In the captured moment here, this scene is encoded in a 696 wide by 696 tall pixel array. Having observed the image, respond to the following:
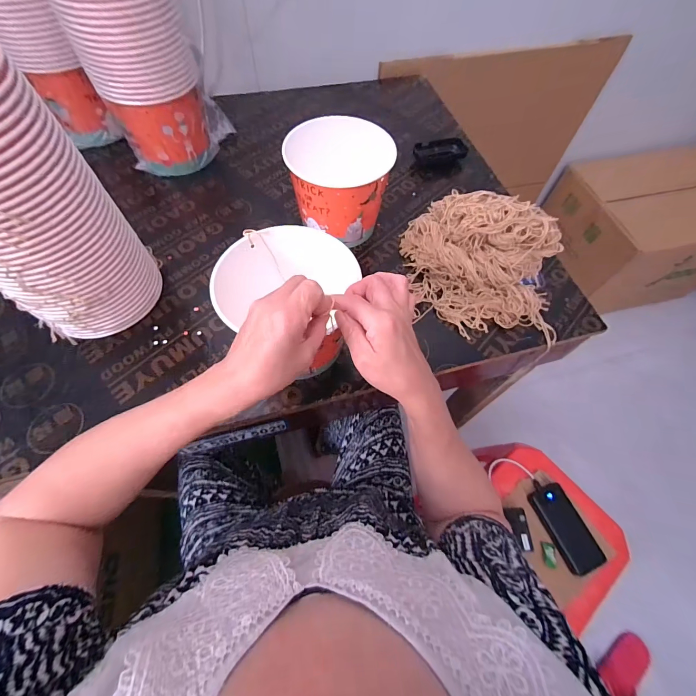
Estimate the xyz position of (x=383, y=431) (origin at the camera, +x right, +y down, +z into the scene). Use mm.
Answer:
(71, 166, 651)

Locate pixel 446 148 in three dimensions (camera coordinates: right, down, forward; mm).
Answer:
(208, -422, 694)

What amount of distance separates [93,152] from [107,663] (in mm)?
840

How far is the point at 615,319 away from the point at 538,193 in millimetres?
618

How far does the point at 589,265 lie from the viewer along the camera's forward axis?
1.29m

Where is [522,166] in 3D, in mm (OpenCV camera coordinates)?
(754, -786, 1421)

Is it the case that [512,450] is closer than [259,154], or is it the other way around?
[259,154]

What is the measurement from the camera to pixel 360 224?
0.53 m

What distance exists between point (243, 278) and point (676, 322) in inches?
65.64

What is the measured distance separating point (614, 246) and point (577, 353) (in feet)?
1.47

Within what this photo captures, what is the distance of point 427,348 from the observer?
0.49m

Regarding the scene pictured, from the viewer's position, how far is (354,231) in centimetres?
53.9

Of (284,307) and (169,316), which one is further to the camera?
(169,316)

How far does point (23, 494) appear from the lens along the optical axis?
26.1cm

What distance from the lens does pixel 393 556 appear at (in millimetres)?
293

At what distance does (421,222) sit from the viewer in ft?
1.85

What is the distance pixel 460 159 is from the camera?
691 millimetres

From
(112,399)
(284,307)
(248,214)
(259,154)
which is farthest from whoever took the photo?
(259,154)

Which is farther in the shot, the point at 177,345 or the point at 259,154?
the point at 259,154

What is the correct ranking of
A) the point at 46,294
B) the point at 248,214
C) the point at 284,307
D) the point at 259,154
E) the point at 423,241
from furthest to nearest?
the point at 259,154 → the point at 248,214 → the point at 423,241 → the point at 46,294 → the point at 284,307

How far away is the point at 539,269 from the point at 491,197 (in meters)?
0.14

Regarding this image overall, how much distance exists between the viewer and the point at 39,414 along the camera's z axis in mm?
423

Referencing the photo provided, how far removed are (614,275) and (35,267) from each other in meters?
1.65
